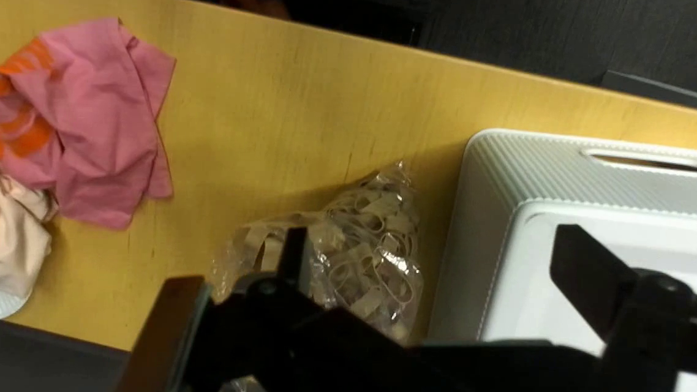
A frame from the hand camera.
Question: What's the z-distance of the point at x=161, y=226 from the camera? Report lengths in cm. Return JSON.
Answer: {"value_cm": 53.0}

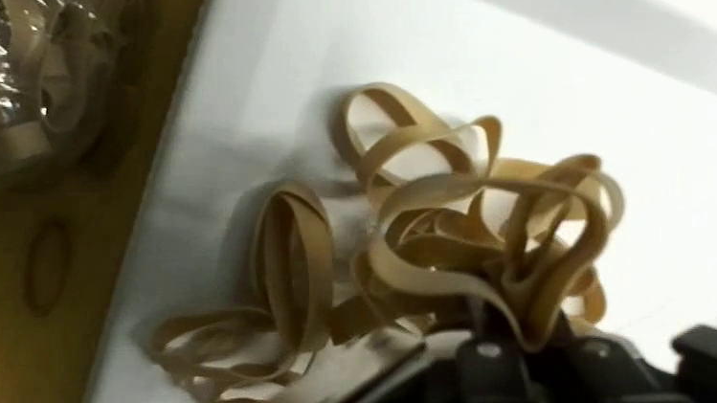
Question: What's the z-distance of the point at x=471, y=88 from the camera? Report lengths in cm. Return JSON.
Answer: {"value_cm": 25.1}

